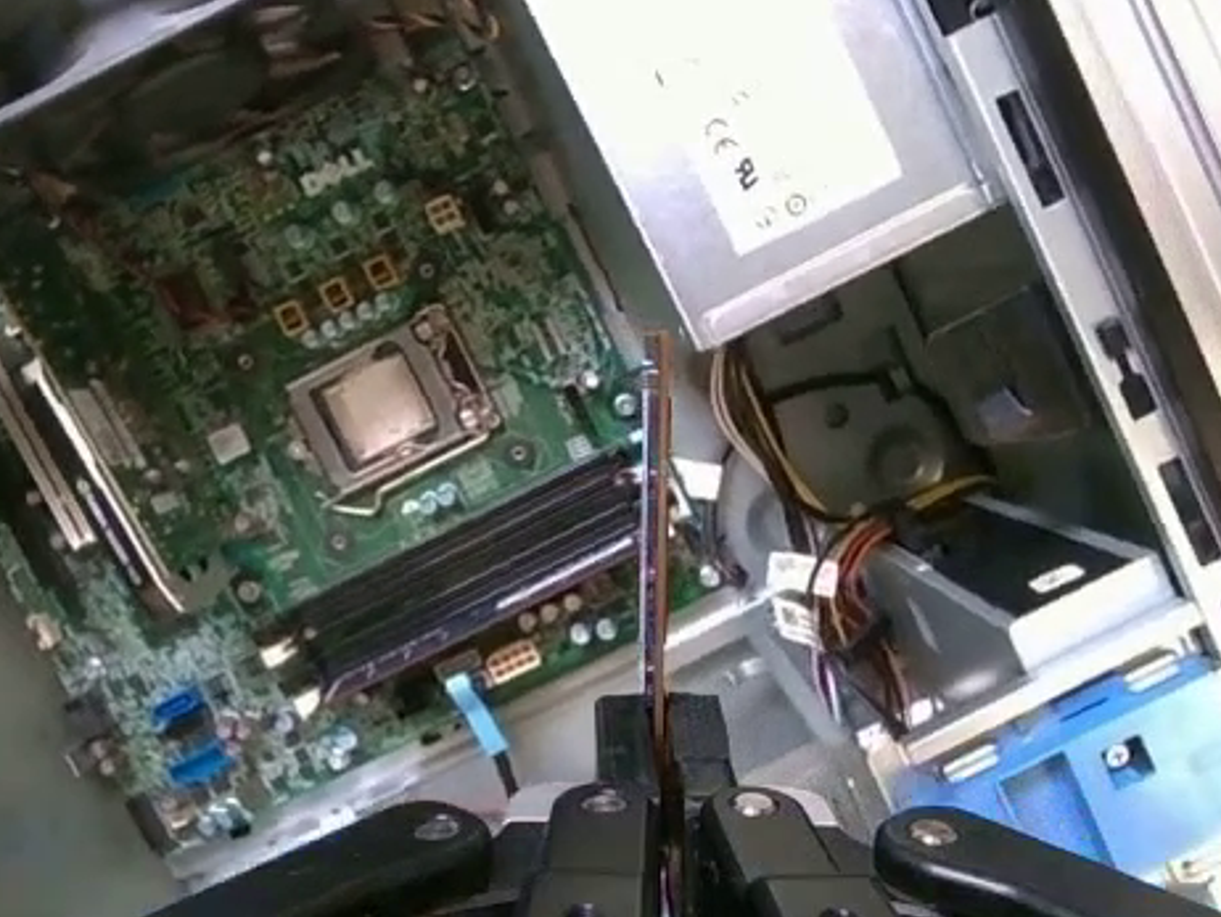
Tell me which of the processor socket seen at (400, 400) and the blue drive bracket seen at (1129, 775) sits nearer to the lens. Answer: The blue drive bracket, I think.
